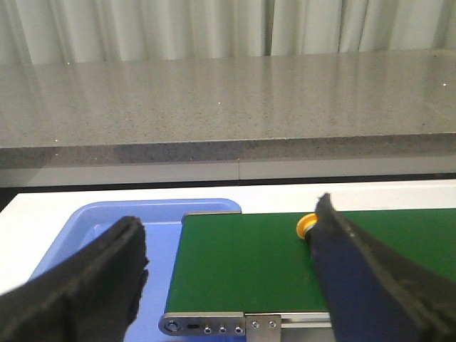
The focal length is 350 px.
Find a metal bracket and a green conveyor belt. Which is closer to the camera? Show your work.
Metal bracket: at (263, 328), depth ≈ 33.4 cm
Green conveyor belt: at (244, 263), depth ≈ 38.6 cm
Depths: 33.4 < 38.6
Closer to the camera: metal bracket
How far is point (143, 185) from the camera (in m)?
0.663
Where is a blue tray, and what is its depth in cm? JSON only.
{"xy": [160, 216], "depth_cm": 55.6}
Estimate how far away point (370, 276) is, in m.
0.081
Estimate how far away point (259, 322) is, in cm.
33.1
